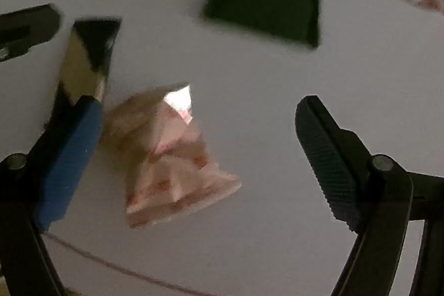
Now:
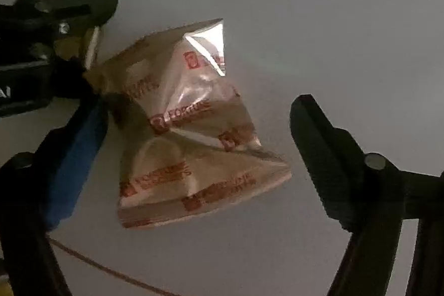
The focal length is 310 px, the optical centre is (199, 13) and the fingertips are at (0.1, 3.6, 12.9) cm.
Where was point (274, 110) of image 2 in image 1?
[226, 146]
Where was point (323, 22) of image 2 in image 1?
[268, 88]
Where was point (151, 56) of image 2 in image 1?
[144, 109]
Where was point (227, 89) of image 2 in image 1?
[195, 131]
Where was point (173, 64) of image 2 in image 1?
[158, 115]
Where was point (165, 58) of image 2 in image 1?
[153, 111]
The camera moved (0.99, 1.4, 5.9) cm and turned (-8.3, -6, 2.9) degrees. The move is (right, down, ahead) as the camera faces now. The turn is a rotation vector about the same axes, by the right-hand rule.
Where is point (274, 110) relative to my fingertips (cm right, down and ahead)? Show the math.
In image 1: (226, 146)
Lens distortion: too large to triangulate
Estimated depth ≈ 12.9 cm
Right of the camera ≈ 3.3 cm
Down from the camera ≈ 4.3 cm
Offset = (right, down, depth) − fingertips = (3.3, 4.3, 12.9) − (0.1, 3.6, 12.9) = (3.2, 0.7, 0.0) cm
Is that point where the fingertips would close? maybe
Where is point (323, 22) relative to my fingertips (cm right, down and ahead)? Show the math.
In image 1: (268, 88)
Lens distortion: too large to triangulate
Estimated depth ≈ 14.5 cm
Right of the camera ≈ 6.1 cm
Down from the camera ≈ 0.5 cm
Offset = (right, down, depth) − fingertips = (6.1, 0.5, 14.5) − (0.1, 3.6, 12.9) = (6.0, -3.1, 1.6) cm
Is that point where the fingertips would close? no
